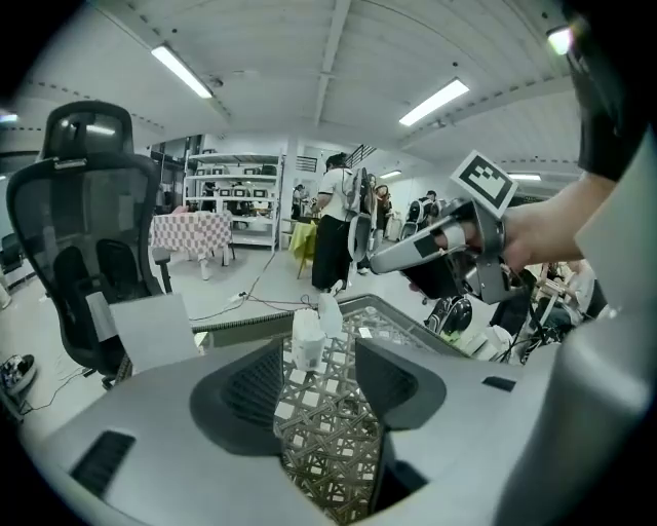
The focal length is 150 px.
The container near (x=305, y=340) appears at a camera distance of 196mm.
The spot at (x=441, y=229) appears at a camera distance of 131mm.
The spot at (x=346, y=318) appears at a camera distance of 360mm.
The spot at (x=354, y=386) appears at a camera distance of 203mm.
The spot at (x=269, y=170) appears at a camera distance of 2611mm.
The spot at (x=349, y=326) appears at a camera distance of 339mm.
